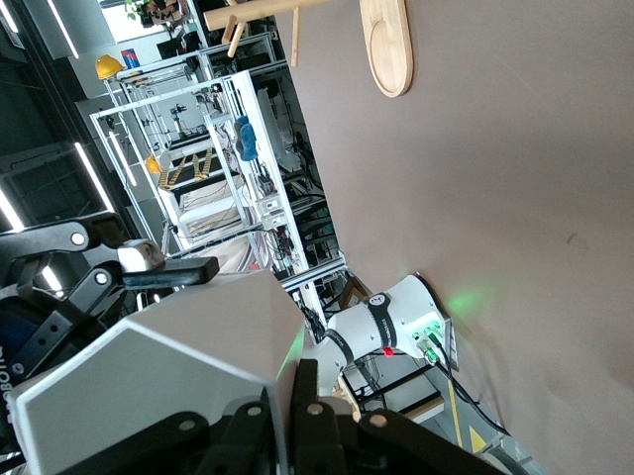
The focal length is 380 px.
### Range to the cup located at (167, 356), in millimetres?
156

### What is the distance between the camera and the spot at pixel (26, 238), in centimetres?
21.8

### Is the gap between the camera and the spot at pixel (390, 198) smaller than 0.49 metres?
Nope.

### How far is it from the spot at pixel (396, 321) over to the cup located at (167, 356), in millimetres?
781

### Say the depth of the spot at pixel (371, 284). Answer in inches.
54.4

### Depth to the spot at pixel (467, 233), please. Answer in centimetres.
67.8

